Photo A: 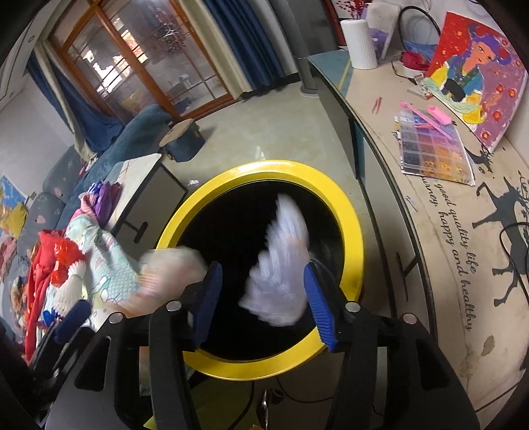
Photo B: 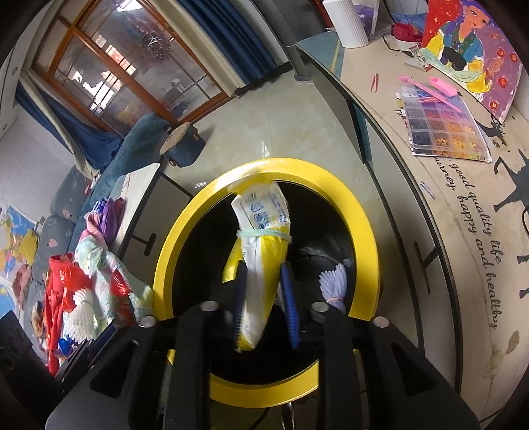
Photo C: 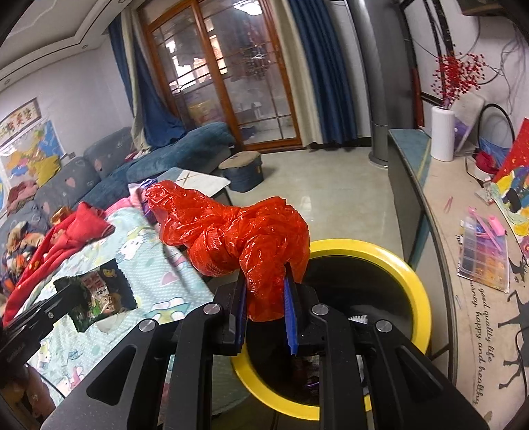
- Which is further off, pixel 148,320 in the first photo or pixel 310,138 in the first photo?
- pixel 310,138 in the first photo
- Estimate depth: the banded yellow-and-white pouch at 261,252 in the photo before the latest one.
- 11.3 cm
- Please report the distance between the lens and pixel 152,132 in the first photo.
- 167.0 cm
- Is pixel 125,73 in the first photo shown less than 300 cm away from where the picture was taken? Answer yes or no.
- yes
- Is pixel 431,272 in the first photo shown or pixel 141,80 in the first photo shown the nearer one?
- pixel 431,272 in the first photo shown
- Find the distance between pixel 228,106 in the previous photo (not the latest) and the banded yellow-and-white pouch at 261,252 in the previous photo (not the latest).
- 193.5 cm
